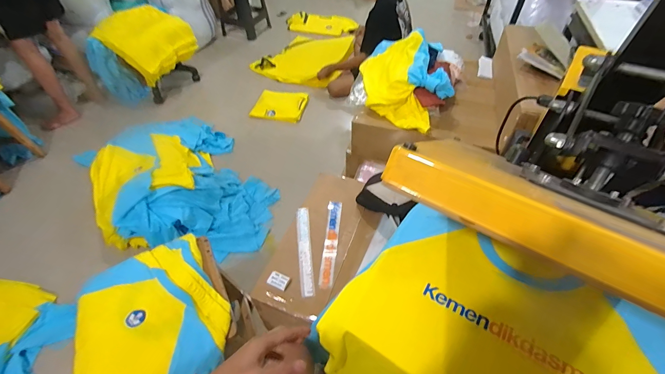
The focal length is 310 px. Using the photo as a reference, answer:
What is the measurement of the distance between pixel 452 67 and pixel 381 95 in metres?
0.320

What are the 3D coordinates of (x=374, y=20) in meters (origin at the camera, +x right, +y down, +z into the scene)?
(0.269, -1.054, 1.979)

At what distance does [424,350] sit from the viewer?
1.381 feet

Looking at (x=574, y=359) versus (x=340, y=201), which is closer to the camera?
(x=574, y=359)

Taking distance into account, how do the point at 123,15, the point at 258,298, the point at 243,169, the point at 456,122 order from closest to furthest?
the point at 258,298 → the point at 456,122 → the point at 243,169 → the point at 123,15

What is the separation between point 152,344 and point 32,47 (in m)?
2.266

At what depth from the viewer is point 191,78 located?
8.326 ft

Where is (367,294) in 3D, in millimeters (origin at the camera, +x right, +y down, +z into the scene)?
(52, 162, 469)

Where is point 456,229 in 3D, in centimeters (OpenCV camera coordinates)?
(21.6, 7.4, 54.6)

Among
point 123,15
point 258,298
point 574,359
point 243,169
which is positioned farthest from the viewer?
point 123,15

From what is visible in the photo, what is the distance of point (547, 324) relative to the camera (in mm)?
443

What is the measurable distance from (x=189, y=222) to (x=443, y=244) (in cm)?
117.7

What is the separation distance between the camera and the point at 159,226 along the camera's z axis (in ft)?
4.300

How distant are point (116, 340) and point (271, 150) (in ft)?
4.468

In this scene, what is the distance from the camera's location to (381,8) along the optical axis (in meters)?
1.975

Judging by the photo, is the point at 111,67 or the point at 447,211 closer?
the point at 447,211

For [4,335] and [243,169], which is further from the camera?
[243,169]

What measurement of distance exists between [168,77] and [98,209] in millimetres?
1326

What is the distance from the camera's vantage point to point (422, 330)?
43.7 cm

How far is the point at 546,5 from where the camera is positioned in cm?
195.1

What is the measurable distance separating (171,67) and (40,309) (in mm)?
1757

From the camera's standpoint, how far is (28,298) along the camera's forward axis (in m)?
1.222

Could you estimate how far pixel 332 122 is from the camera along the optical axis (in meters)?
1.965
